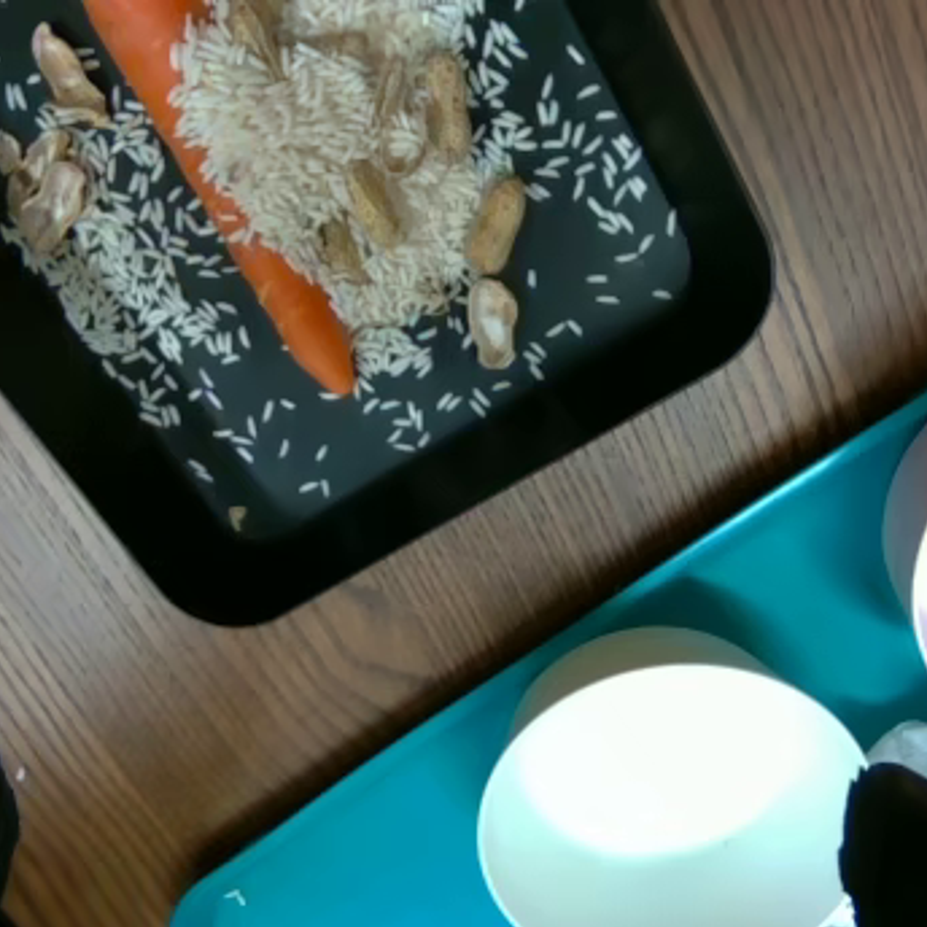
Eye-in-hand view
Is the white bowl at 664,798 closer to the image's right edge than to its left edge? yes
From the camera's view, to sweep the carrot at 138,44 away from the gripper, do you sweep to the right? no
